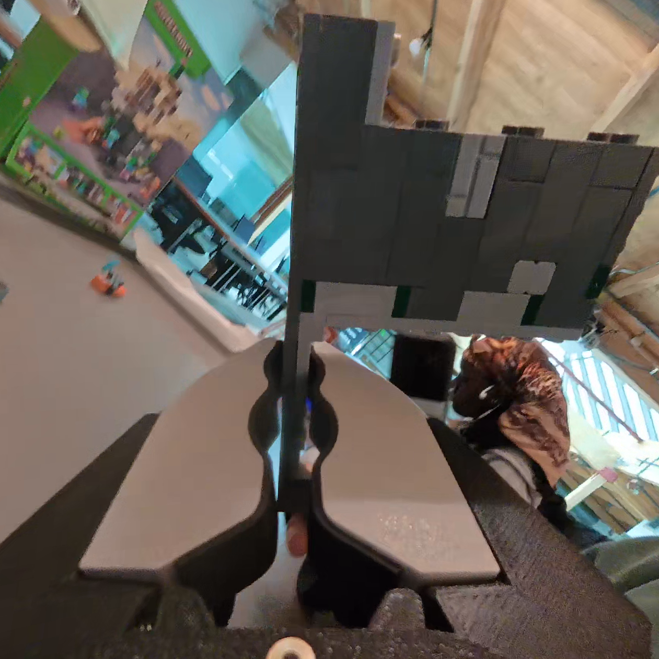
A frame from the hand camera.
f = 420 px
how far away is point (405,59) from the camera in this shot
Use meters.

5.14 meters

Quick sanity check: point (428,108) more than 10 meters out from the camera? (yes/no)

no

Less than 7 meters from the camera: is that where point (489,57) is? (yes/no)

yes

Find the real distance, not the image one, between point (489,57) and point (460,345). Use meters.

3.37 meters

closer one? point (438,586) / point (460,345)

point (438,586)

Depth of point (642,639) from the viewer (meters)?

0.19 meters

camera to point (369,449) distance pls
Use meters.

0.08 meters

